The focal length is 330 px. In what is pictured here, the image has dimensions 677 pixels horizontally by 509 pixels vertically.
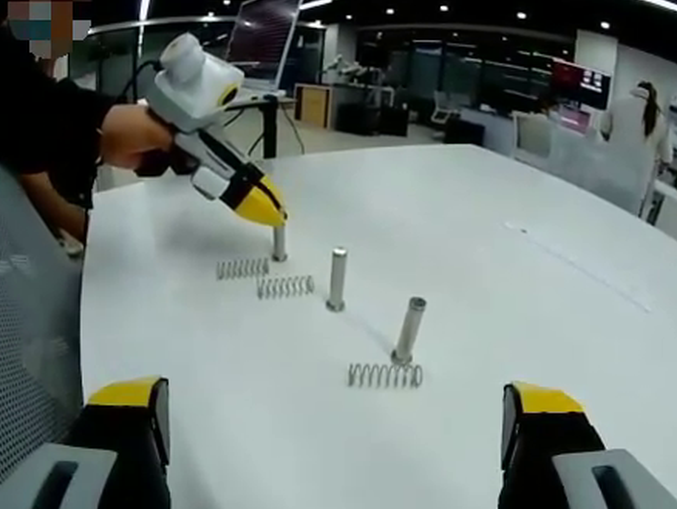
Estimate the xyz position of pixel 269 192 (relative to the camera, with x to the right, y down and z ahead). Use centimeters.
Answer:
(-7.0, -6.3, 32.5)

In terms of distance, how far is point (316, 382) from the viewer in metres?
0.218

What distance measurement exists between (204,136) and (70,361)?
0.251m

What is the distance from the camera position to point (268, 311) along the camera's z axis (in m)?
0.277

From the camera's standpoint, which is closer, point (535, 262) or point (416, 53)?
point (535, 262)

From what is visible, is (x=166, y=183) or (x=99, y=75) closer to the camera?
(x=166, y=183)

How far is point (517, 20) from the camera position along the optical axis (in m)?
3.826

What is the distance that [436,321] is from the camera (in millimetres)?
283

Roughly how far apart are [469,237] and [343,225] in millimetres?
176

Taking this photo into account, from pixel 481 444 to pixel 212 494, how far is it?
0.169 metres

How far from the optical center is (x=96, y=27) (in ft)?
11.342

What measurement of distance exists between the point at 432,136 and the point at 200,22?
449.9cm

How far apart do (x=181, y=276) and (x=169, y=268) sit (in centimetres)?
2.3

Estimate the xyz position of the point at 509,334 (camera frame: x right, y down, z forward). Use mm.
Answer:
(158, 75, 269)

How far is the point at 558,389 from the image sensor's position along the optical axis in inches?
8.31

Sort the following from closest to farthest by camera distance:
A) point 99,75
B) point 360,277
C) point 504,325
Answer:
point 504,325 → point 360,277 → point 99,75

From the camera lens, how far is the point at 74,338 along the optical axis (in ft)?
0.740

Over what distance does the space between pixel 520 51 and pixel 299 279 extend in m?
5.905

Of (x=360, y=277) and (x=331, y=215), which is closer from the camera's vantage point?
(x=360, y=277)

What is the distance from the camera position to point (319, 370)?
0.228m

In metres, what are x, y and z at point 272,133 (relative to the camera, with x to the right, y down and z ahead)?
(-0.168, -0.310, 0.791)

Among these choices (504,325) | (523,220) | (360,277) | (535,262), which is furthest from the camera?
(523,220)

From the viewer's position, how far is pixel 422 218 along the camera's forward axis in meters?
0.475
